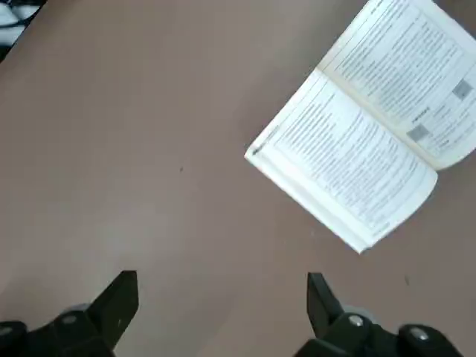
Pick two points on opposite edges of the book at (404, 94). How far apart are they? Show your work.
Physical size ≈ 33.7 cm
Endpoints: (308, 211), (461, 27)
Apparent size = √((461 - 308)² + (211 - 27)²) = 239 px
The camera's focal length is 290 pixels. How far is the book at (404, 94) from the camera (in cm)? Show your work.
Distance from the camera = focal length × physical size / apparent size = 290 × 33.7 / 239 = 40.9 cm
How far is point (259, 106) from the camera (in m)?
0.42
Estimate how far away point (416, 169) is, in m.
0.41
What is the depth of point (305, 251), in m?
0.45
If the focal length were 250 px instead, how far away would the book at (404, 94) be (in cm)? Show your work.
Distance from the camera = focal length × physical size / apparent size = 250 × 33.7 / 239 = 35.3 cm
